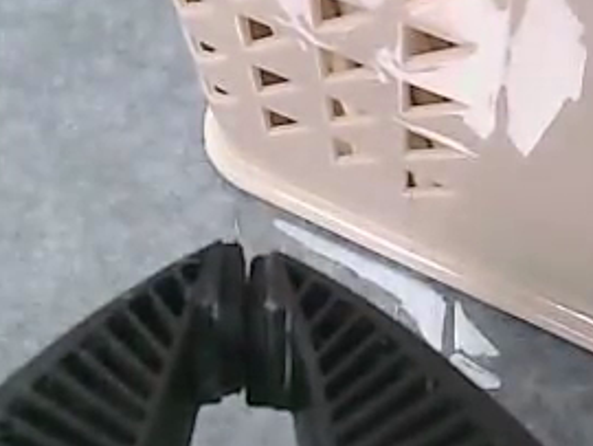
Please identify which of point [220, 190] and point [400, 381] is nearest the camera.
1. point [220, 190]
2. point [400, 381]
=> 2
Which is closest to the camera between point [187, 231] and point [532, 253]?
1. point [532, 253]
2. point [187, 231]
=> 1
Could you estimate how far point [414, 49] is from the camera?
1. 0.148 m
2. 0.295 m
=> 1
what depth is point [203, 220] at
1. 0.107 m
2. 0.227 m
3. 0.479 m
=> 2
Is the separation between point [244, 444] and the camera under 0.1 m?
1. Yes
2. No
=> 2
